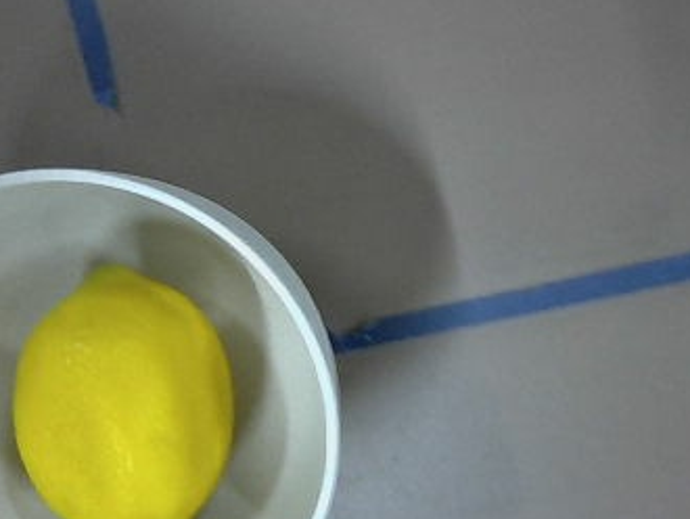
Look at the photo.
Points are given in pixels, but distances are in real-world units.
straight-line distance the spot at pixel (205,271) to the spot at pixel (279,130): 0.06 metres
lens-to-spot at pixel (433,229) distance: 0.33 metres
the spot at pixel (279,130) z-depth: 0.33 metres
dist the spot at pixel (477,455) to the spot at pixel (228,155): 0.14 metres
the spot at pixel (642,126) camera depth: 0.31 metres
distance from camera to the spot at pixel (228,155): 0.34 metres
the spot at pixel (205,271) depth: 0.35 metres
